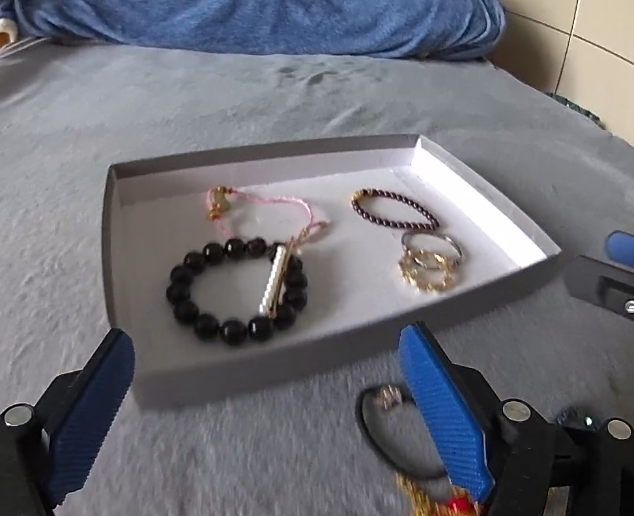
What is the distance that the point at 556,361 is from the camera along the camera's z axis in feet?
0.74

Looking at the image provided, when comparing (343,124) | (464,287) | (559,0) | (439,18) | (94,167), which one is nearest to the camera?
(464,287)

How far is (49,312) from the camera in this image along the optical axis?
0.656 ft

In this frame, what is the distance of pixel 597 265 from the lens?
0.469 feet

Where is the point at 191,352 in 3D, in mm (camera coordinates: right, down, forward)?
(-64, 50, 198)

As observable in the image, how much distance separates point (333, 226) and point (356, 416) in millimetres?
156

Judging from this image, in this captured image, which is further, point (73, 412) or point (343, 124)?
point (343, 124)

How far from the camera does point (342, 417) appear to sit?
7.33 inches

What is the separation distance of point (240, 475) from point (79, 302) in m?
0.14

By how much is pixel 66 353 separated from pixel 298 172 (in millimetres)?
236

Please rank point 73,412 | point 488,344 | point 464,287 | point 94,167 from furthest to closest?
point 94,167, point 464,287, point 488,344, point 73,412

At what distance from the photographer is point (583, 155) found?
1.791 feet

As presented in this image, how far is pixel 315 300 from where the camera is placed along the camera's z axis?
243 mm

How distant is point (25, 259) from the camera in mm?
226

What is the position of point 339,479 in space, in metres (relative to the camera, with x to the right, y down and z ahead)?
(0.012, 0.099, 0.161)

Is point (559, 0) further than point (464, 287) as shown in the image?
Yes

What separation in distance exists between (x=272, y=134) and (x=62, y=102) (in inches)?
12.25

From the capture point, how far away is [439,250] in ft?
0.97

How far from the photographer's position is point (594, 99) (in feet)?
3.77

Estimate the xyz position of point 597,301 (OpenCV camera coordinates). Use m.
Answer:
(0.123, 0.021, 0.144)

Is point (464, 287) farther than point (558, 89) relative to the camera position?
No

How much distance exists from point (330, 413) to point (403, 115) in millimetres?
462

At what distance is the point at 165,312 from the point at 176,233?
75 millimetres
